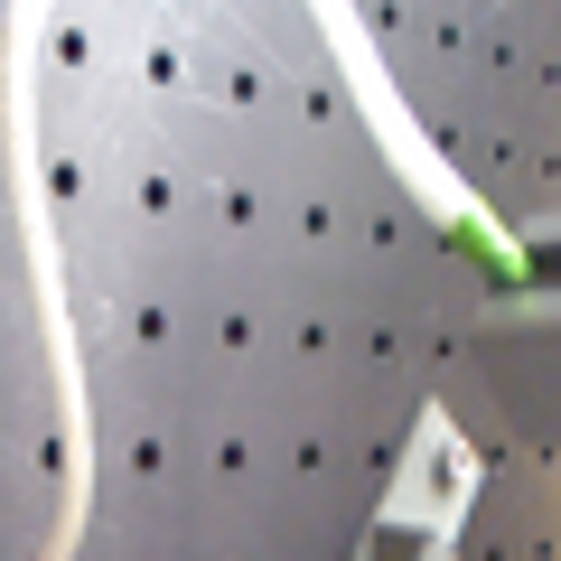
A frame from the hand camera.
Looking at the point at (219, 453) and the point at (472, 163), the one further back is the point at (472, 163).
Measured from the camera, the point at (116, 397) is 23.8 cm away.
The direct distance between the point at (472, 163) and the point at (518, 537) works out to 9.5 cm.
